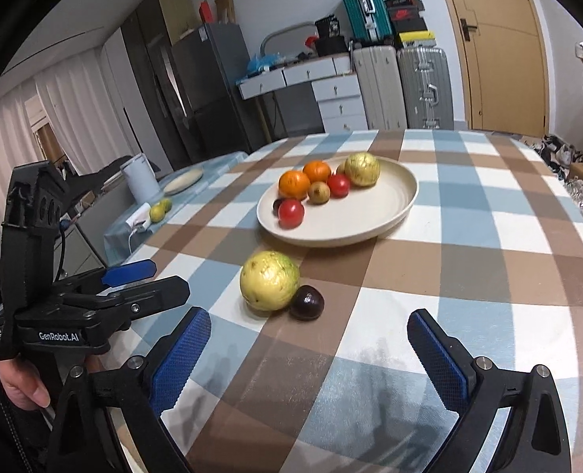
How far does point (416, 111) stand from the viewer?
1.39 metres

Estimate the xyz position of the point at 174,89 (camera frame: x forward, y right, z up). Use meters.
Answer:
(2.113, -1.330, 1.630)

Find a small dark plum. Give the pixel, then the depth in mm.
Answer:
(307, 302), 176 mm

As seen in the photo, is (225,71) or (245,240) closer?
(245,240)

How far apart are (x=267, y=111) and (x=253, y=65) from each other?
1.754ft

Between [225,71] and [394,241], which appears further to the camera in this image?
[225,71]

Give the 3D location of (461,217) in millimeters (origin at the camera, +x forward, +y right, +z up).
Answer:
(220, 186, 23)

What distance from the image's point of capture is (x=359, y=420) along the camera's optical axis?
0.368ft

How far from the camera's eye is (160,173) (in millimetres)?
3087

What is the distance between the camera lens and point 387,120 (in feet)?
5.08

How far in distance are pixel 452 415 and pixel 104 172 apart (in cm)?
227.5

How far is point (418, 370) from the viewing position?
0.407 ft

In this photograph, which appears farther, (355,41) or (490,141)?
(355,41)

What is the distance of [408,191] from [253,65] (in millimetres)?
2229

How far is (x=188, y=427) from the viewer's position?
0.425ft

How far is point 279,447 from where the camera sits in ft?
0.36

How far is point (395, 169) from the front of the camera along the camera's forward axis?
299 mm
